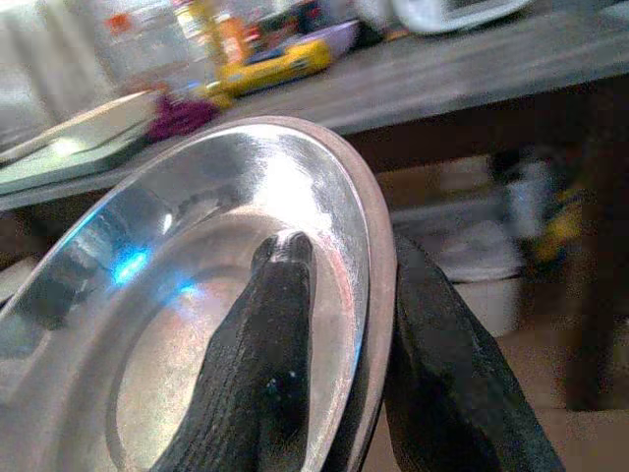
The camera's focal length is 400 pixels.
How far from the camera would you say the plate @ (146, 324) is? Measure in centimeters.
approx. 17.6 cm
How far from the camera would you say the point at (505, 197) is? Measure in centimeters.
approx. 98.9 cm
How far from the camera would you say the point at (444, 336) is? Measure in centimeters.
approx. 6.2 cm
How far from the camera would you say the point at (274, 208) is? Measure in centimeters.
approx. 16.4 cm
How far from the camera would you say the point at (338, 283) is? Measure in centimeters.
approx. 12.3 cm
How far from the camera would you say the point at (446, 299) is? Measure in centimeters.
approx. 6.8 cm
